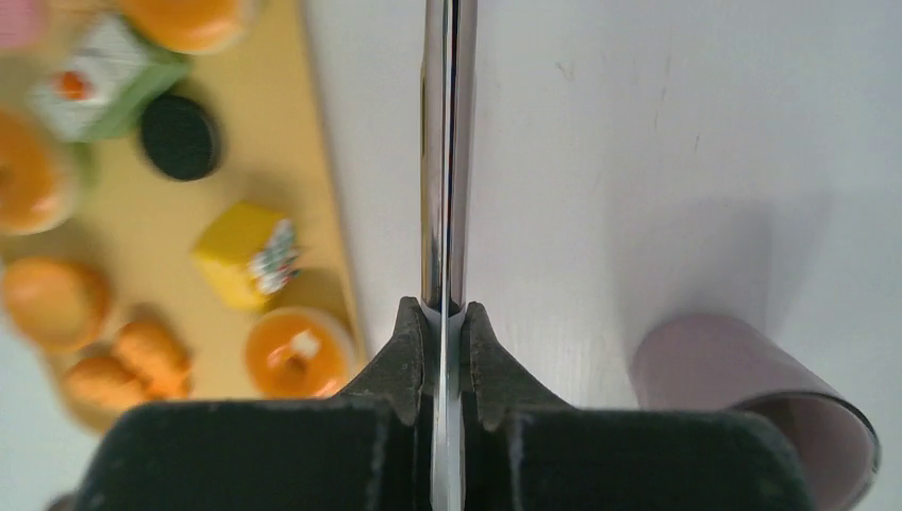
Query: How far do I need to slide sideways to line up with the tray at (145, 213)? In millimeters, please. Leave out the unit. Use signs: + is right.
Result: -184
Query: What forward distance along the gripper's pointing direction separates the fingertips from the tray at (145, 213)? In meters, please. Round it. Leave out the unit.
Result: 0.11
